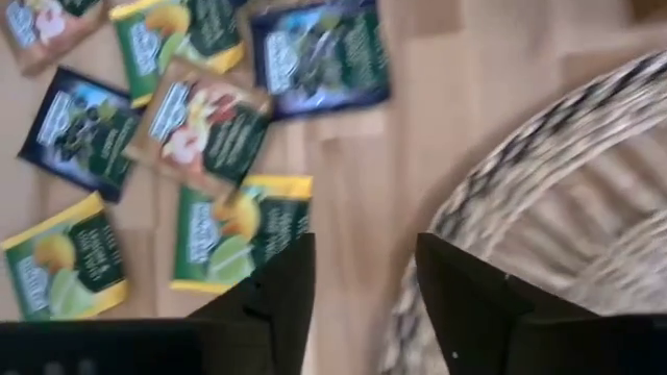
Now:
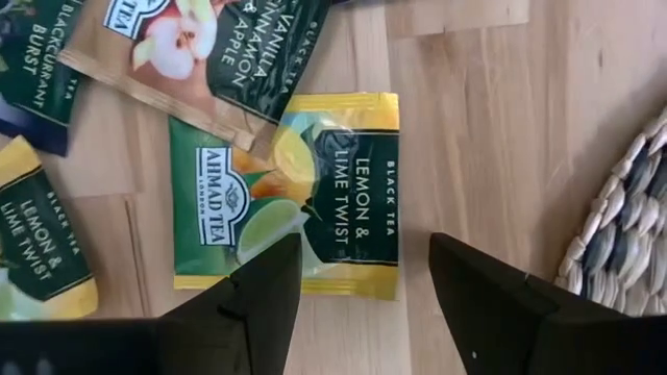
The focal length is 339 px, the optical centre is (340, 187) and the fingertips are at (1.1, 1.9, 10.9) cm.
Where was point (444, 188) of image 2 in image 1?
[336, 233]
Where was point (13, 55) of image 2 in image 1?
[98, 146]
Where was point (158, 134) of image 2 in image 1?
[172, 193]
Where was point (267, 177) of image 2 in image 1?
[231, 222]
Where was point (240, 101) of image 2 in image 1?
[219, 176]
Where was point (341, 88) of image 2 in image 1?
[277, 171]
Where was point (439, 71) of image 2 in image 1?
[332, 161]
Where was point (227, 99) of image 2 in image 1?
[212, 174]
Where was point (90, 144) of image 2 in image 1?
[132, 197]
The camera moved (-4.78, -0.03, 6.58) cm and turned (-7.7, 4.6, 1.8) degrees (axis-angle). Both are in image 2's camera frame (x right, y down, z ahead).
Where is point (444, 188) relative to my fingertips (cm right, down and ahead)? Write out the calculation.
Match in image 1: (336, 233)
Lens distortion: small
Corrected for the turn = (336, 233) rotated by (7.7, -4.6, -1.8) degrees = (310, 188)
Disparity in x = 310 - 444 = -134 px
Pixels from centre = 310 - 340 = -30 px
Depth = (focal length * move right - pixels from centre * move ahead) / disparity = (339 * (-4.78) - (-30) * 6.58) / (-134) = (-1620.42 - (-197.4)) / (-134) = -1423.02 / (-134) = 10.6 cm
Right of the camera = (x - centre x) * depth / focal length = (444 - 340) * 10.6 / 339 = 3.3 cm
Down from the camera = (y - centre y) * depth / focal length = (188 - 187) * 10.6 / 339 = 0.0 cm
Offset = (right, down, depth) - fingertips = (3.3, 0.0, 10.6) - (1.1, 1.9, 10.9) = (2.2, -1.9, -0.3) cm
Between the fingers? no
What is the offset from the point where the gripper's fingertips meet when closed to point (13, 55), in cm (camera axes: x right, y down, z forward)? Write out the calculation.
Match in image 1: (98, 146)
Lens distortion: small
Corrected for the turn = (98, 146) rotated by (7.7, -4.6, -1.8) degrees = (45, 103)
Disparity in y = 103 - 55 = 48 px
Pixels from centre = 103 - 187 = -84 px
Depth = (focal length * move down - pixels from centre * move ahead) / disparity = (339 * (-0.03) - (-84) * 6.58) / 48 = (-10.17 - (-552.72)) / 48 = 542.55 / 48 = 11.3 cm
Right of the camera ≈ -11.1 cm
Down from the camera ≈ -4.4 cm
Offset = (right, down, depth) - fingertips = (-11.1, -4.4, 11.3) - (1.1, 1.9, 10.9) = (-12.2, -6.3, 0.4) cm
Between the fingers? no
